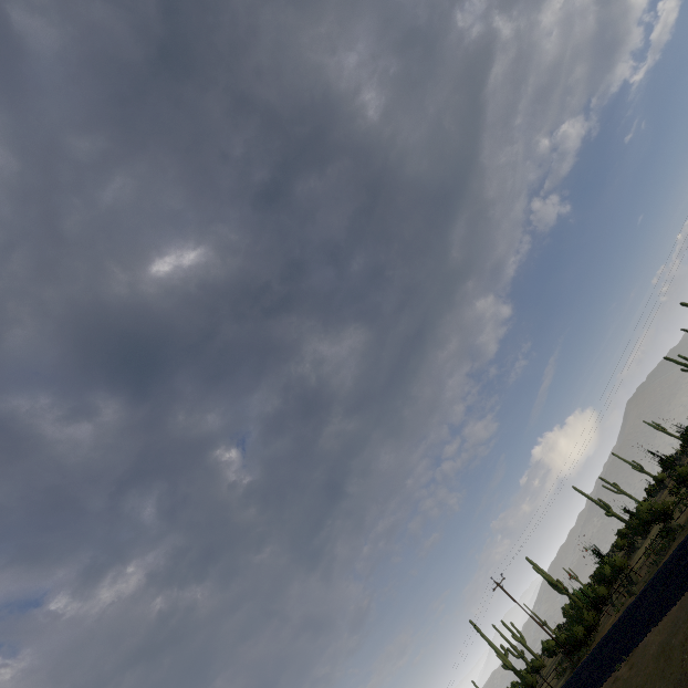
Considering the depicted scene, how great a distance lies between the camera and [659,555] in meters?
25.5

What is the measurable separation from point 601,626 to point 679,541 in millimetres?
14214

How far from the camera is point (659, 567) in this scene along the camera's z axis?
2375cm

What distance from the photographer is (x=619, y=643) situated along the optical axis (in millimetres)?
21259

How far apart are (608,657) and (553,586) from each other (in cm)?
3486

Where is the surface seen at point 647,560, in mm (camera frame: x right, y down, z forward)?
(24698, 17604, 29179)

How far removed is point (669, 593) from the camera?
18006 millimetres

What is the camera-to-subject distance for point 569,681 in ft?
95.1

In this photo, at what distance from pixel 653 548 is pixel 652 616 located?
14200 millimetres

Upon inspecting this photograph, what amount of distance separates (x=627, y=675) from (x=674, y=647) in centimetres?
477

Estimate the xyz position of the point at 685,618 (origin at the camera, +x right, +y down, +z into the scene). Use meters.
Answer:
(13.82, 11.14, 14.56)

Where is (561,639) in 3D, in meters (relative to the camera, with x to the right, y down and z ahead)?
(26.15, 35.65, 43.19)

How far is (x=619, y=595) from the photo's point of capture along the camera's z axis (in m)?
31.0

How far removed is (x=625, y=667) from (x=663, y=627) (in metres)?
3.49

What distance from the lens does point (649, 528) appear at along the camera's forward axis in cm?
3834

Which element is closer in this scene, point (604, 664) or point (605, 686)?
point (605, 686)

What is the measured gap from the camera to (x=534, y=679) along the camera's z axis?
48.0 meters

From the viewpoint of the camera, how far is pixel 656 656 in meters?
15.0

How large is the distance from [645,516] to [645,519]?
0.52m
